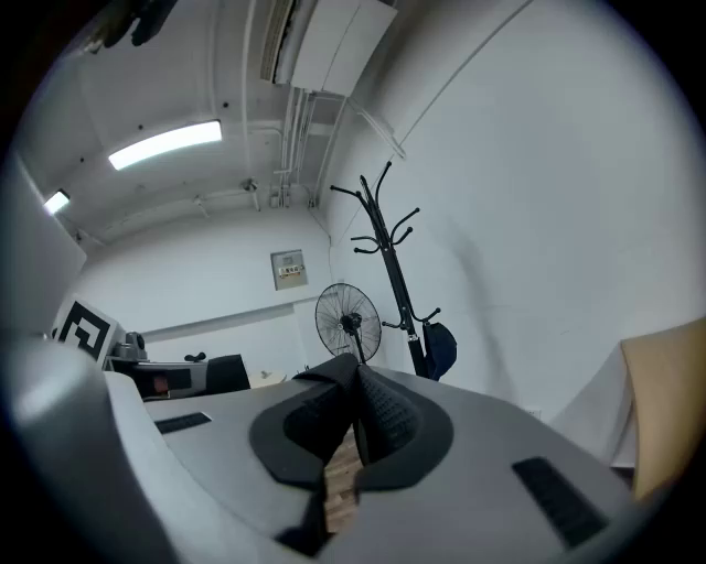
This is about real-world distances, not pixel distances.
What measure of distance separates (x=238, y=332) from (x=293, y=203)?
2.27 m

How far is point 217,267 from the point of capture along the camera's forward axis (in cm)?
204.8

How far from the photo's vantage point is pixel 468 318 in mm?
822

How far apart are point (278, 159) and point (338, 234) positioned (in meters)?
1.34

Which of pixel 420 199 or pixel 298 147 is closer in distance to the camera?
pixel 420 199

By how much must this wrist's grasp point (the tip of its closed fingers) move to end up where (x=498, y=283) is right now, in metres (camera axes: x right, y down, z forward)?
(0.683, -0.044, 0.548)

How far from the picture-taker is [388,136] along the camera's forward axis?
1073 mm

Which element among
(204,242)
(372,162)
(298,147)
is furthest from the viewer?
(204,242)

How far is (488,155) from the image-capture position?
55.0 cm

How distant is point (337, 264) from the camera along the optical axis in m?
2.58

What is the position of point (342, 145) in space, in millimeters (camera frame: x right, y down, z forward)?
(-163, -1700, 1748)

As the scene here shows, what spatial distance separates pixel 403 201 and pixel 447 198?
378 millimetres

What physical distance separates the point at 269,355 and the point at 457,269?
2439mm

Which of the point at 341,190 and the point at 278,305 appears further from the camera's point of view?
the point at 278,305

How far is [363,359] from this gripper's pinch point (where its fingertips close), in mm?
1685

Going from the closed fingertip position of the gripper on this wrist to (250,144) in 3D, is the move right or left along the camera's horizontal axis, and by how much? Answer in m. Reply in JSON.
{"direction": "left", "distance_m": 1.233}

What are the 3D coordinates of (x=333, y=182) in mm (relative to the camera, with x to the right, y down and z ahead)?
(-310, -1412, 2155)

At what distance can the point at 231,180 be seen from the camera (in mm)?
1773

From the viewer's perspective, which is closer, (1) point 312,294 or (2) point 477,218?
(2) point 477,218

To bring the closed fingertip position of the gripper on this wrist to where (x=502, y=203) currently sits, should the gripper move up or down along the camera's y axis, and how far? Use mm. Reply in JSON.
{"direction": "up", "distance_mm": 406}

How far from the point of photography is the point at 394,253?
70.4 centimetres

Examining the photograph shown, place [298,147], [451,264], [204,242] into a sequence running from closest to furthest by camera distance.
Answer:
[451,264] → [298,147] → [204,242]

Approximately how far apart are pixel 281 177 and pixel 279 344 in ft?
7.88

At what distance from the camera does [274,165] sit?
6.160 ft

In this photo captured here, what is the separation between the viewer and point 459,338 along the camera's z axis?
0.88m

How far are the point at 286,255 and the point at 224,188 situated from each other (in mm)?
1363

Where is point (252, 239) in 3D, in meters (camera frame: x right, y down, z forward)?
(-1.608, -0.658, 2.319)
